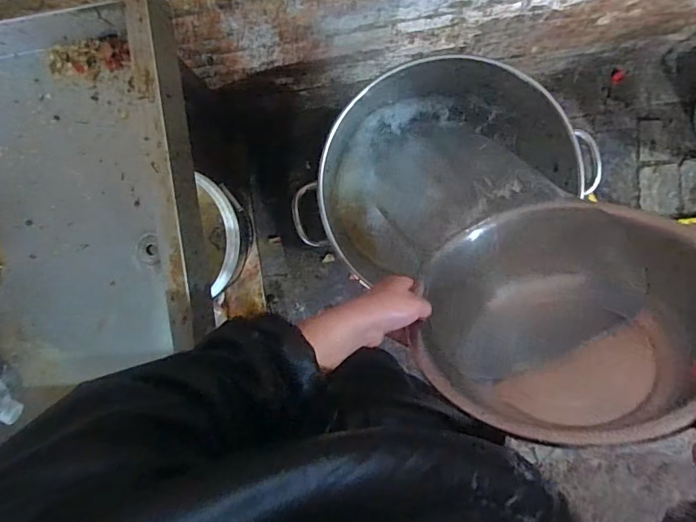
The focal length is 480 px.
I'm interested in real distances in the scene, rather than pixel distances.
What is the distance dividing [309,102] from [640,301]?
37.32 inches

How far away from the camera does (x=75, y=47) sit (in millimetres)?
661

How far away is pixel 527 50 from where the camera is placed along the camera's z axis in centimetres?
118.6

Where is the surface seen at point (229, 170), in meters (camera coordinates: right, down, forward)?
(-0.341, -0.257, 1.324)

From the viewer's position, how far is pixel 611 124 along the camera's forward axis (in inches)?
59.27

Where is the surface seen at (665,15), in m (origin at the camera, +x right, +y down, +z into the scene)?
(0.679, -0.537, 1.102)

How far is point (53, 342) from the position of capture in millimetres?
718

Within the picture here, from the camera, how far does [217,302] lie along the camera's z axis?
133.5cm

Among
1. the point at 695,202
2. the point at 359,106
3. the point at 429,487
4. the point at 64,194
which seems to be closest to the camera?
the point at 429,487

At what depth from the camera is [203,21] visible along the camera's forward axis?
749mm

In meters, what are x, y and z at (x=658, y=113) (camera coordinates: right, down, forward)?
(0.894, -0.437, 1.495)

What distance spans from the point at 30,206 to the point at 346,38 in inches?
25.67

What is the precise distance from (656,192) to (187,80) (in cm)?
136.4

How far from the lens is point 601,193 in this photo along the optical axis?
152.2 cm

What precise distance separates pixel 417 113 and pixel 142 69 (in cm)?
56.7

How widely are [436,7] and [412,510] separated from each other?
82.1 centimetres

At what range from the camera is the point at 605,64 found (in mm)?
1456

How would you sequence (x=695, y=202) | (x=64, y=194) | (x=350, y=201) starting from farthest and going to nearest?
1. (x=695, y=202)
2. (x=350, y=201)
3. (x=64, y=194)

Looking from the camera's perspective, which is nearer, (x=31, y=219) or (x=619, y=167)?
(x=31, y=219)

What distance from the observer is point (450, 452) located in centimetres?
38.7

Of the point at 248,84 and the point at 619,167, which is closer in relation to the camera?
the point at 248,84

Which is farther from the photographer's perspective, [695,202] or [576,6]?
[695,202]

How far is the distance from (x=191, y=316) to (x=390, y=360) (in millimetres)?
355
